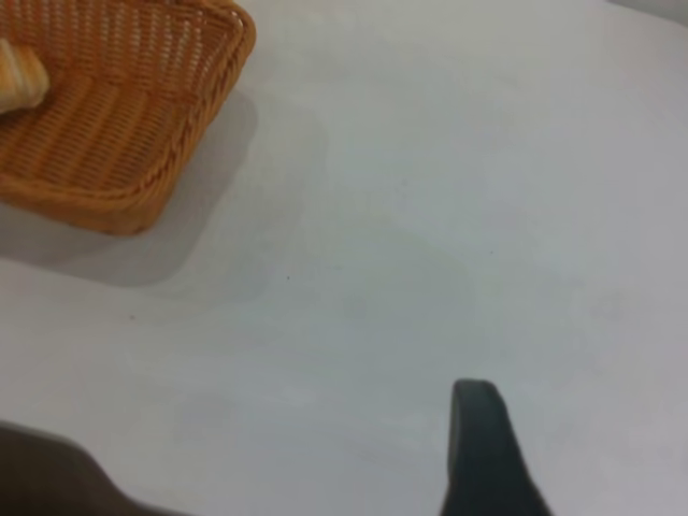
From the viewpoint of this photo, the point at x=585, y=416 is 0.452 m away.
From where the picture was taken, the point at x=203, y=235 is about 0.481 m away.
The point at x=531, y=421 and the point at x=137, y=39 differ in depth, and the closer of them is the point at x=531, y=421.
